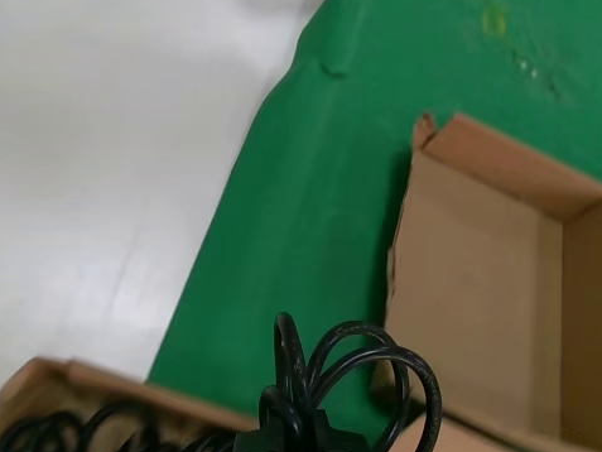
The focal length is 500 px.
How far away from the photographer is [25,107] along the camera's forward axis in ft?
1.234

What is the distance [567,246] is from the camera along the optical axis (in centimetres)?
50.7

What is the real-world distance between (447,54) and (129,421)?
19.38 inches

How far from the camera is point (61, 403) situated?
301mm

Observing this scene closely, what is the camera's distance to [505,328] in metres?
0.447

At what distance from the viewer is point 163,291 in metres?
0.359

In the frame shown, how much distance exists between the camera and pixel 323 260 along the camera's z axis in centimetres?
40.9

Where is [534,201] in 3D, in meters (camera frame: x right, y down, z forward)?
(0.232, -0.024, 0.510)

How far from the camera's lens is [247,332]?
36.0cm

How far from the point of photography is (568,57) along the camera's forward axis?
0.644m

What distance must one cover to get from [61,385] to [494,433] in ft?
0.971

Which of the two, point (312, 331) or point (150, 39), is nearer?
point (312, 331)

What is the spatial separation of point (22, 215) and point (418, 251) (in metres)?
0.322

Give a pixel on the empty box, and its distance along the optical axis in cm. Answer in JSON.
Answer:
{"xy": [489, 284], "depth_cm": 45.8}

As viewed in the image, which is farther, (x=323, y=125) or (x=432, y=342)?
(x=323, y=125)

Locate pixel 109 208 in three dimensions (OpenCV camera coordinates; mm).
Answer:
(-147, -13, 369)

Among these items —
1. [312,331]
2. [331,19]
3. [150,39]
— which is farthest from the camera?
[331,19]

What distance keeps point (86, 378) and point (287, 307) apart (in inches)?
6.25
